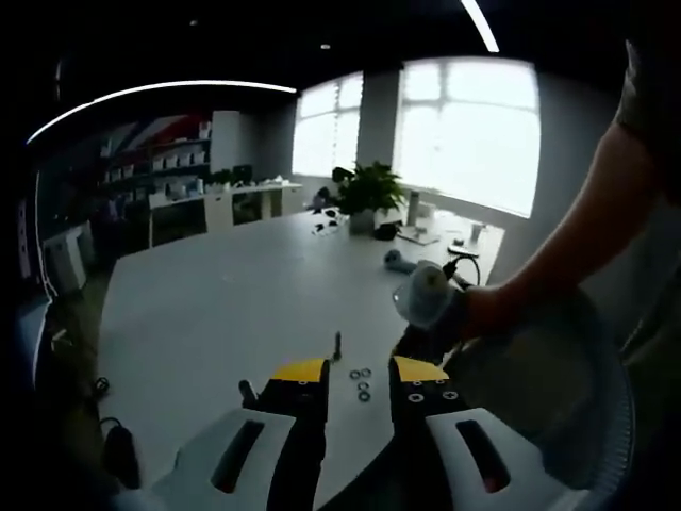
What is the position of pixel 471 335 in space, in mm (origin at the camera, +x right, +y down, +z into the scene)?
(145, 95, 246)

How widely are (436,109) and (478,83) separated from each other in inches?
25.75

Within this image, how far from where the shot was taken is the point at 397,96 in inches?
90.82

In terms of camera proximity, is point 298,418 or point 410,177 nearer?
point 298,418

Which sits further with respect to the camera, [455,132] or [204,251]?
[455,132]

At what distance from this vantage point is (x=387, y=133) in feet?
8.439

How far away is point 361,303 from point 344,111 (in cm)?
349.3

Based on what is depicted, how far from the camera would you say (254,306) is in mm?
500

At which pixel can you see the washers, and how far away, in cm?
(361, 384), 33.2 cm

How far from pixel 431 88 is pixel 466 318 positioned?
116.05 inches

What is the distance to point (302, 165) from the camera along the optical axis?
3.949 m

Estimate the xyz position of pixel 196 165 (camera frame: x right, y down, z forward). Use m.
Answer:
(-3.653, -2.153, 3.865)

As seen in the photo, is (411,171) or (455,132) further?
(411,171)

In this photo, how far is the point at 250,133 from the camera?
4.635 meters

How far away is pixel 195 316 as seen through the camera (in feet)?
1.389

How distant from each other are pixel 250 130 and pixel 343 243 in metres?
5.521

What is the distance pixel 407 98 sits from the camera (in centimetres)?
232.2

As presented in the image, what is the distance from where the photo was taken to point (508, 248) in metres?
2.070
